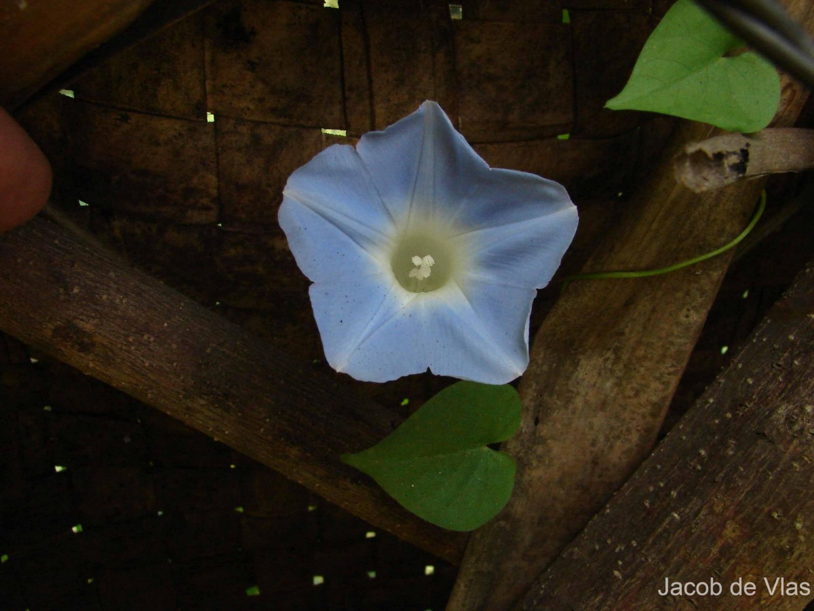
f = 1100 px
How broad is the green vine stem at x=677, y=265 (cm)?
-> 0.1 centimetres
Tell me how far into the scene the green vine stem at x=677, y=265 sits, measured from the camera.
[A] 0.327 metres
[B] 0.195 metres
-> B
